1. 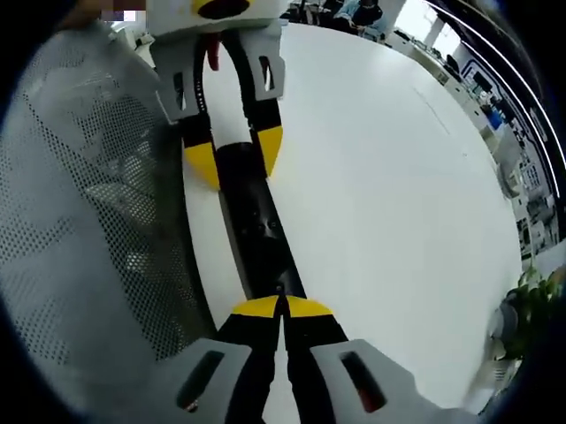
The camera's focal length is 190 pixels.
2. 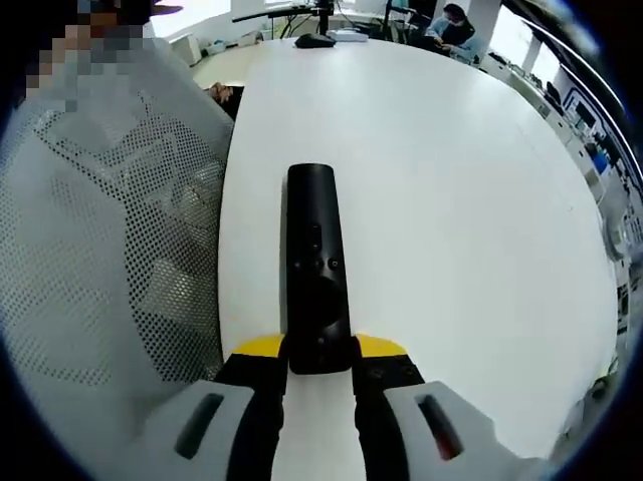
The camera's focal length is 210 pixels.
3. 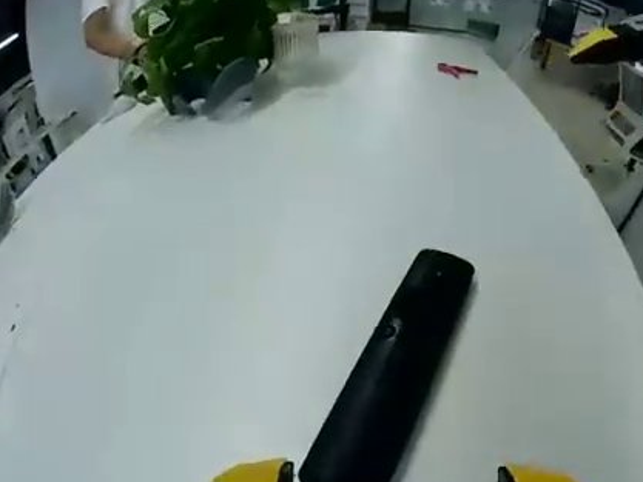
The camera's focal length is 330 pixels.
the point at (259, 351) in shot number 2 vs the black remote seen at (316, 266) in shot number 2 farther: black remote seen at (316, 266) in shot number 2
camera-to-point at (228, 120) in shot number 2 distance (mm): 221
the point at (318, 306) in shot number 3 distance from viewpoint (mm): 193
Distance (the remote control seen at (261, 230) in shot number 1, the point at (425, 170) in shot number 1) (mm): 263
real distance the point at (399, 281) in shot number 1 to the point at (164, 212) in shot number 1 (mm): 240
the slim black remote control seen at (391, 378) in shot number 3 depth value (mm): 137
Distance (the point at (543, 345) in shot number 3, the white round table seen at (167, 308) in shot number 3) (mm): 247
